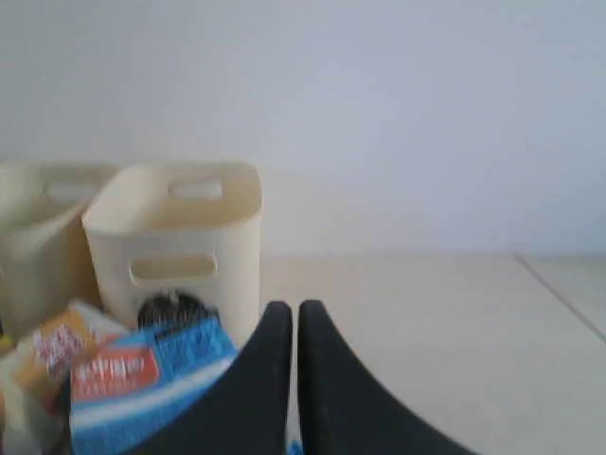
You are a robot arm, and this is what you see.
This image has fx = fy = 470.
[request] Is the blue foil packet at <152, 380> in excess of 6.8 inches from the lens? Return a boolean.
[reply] true
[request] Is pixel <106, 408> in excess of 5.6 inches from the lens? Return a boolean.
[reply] true
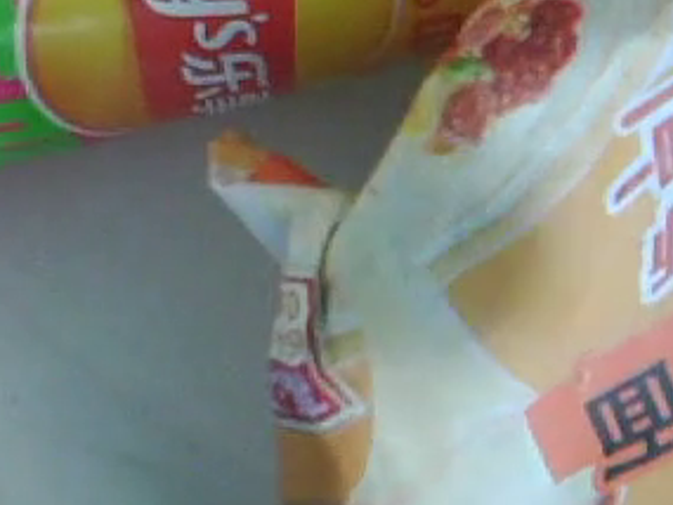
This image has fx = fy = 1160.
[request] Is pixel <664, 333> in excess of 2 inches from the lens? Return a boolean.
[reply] true
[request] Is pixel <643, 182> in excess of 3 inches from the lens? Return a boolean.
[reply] true
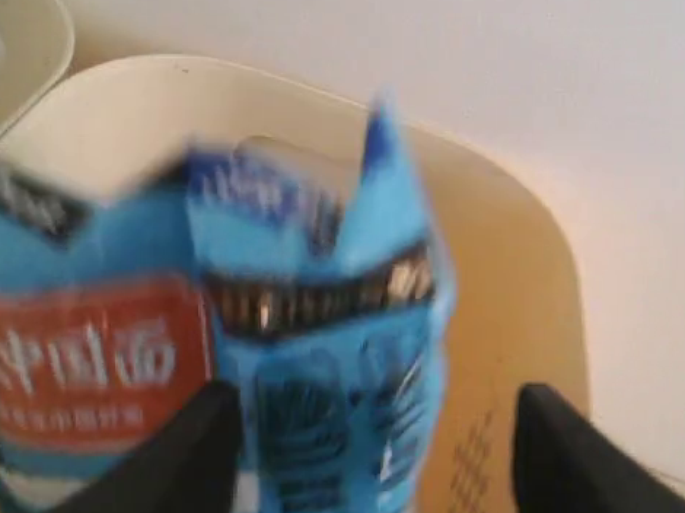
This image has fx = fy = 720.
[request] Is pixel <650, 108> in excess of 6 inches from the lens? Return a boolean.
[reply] true
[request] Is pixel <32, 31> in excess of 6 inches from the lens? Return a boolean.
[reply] true
